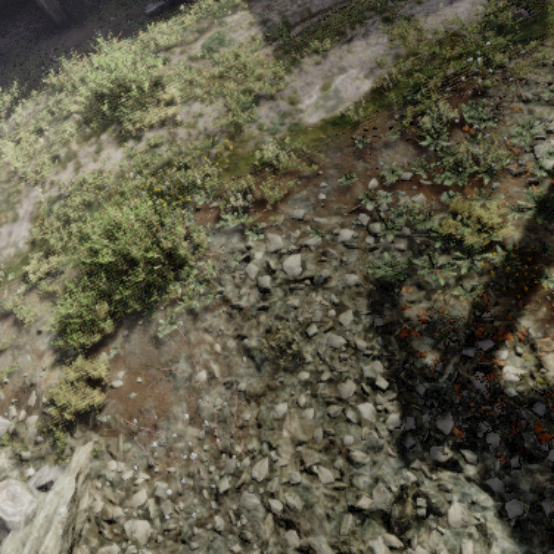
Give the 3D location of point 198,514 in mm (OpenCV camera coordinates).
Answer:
(-791, 2295, 4786)

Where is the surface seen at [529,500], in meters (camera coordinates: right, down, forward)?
(2.02, 1.77, 4.15)

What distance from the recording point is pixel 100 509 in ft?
16.6

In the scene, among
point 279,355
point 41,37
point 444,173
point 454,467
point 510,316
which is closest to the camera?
point 454,467

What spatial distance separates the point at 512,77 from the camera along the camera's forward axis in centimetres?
600

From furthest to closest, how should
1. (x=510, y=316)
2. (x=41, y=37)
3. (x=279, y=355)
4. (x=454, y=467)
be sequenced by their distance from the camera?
1. (x=41, y=37)
2. (x=279, y=355)
3. (x=510, y=316)
4. (x=454, y=467)

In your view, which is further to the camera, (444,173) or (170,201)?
(170,201)

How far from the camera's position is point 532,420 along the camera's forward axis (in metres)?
4.37

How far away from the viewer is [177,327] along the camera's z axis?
576 cm

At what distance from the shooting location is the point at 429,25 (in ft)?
21.8

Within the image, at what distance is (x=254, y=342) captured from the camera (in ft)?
17.8

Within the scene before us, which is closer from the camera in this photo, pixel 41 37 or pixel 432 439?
pixel 432 439

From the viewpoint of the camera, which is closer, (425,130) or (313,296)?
(313,296)

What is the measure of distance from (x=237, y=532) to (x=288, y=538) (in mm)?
487

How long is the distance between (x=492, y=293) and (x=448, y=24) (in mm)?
4097

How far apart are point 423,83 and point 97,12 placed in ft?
26.3

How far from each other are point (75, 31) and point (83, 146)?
422 centimetres

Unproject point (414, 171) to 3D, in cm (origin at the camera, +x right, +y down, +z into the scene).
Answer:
(164, -130, 574)

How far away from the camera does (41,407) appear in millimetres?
5819

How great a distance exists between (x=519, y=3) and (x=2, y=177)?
867 centimetres

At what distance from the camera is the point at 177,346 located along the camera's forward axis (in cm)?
566

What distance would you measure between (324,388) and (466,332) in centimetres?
149

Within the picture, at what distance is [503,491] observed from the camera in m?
4.21
